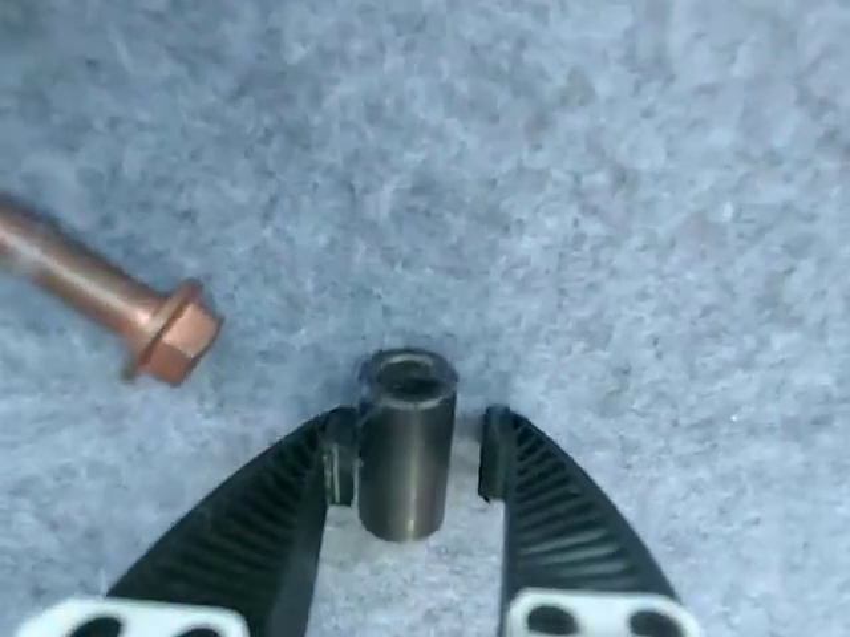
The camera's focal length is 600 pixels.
1. How wide does the black sleeve measure in inches?
0.7
2. Tell me the distance from the camera to the loose copper bolt. Measure in inches.
3.9
3. Taking depth into account, what's the distance between the loose copper bolt seen at (126, 308) and the black sleeve seen at (405, 463) in inches?
2.1
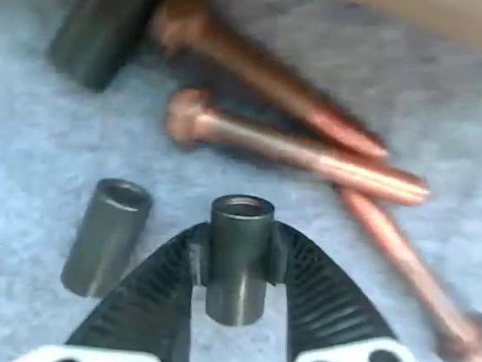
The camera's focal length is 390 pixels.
4. Tell me the distance from the camera to the black sleeve. Measure in inches.
4.4
5. Taking depth into account, what's the distance between the copper bolt seen at (253, 54) and the black sleeve seen at (239, 279) in inches?
2.5
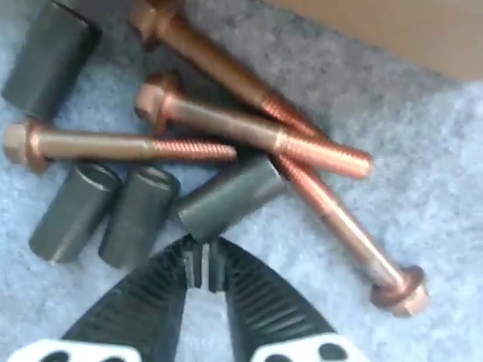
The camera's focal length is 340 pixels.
6. Tell me the distance from the camera to the dark sleeve. Measure in inches.
4.5
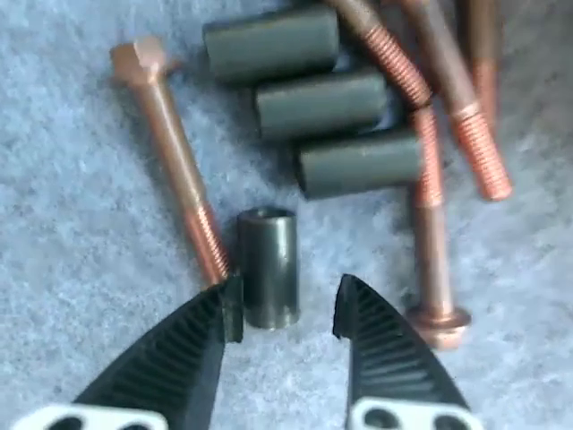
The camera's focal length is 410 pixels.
7. Tell me the distance from the camera to the single sleeve. Measure in inches.
4.6
